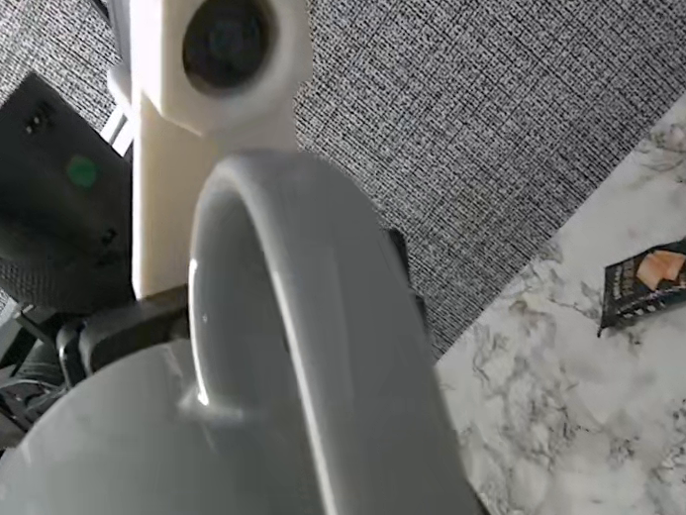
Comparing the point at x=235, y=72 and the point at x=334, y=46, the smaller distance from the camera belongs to the point at x=235, y=72.
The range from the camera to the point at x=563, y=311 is 24.3 inches.
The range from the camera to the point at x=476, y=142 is 28.2 inches.
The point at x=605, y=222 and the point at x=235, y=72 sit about 22.2 inches from each other.
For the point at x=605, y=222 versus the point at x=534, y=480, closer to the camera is the point at x=534, y=480.
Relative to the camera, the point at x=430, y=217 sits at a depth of 29.1 inches.
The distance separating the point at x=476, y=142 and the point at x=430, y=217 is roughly 3.3 inches.
